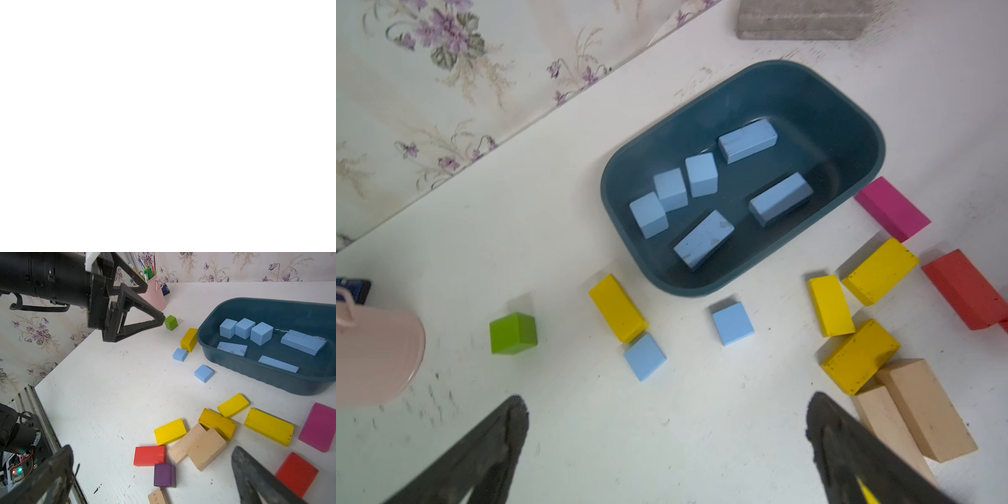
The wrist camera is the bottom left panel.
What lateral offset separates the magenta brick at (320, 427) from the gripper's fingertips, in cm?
right by 24.3
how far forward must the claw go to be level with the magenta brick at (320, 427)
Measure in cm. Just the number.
10.0
